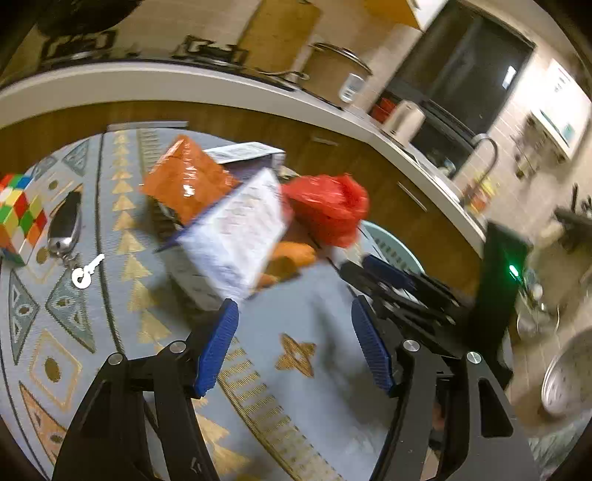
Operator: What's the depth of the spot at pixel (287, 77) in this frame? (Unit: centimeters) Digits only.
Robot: 89.3
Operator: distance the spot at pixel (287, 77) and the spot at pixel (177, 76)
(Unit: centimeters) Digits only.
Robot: 87.4
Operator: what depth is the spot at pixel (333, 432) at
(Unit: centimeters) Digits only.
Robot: 13.7
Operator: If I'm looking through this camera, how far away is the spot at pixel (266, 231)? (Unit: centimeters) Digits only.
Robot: 18.1
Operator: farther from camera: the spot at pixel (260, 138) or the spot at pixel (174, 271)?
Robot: spot at pixel (260, 138)
